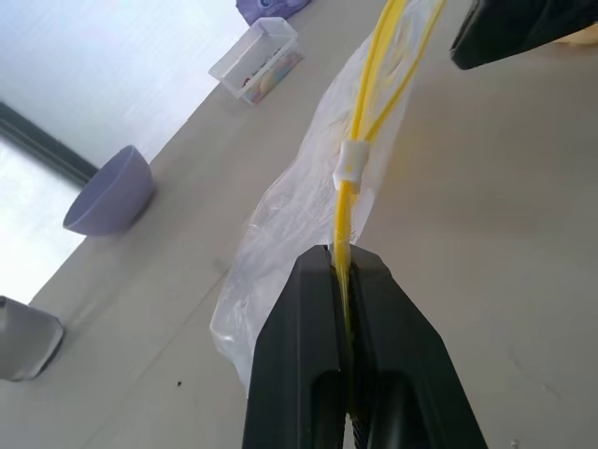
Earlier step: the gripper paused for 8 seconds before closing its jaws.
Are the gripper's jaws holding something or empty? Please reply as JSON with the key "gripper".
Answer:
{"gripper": "holding something"}
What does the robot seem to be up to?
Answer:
Pulling a bag's drawstring
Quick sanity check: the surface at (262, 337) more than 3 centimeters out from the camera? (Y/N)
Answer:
Y
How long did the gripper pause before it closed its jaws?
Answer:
It paused for 8 seconds before closing its jaws.
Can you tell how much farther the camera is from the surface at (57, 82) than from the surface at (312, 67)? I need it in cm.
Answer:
28.4 centimeters
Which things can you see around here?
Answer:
I can see a clear plastic bag, a yellow drawstring with a white bead, black gripper jaws, a purple cup or bowl, a grey metallic container, a small clear box and part of another purple item on a pale surface.
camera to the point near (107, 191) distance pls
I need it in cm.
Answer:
43.5 centimeters
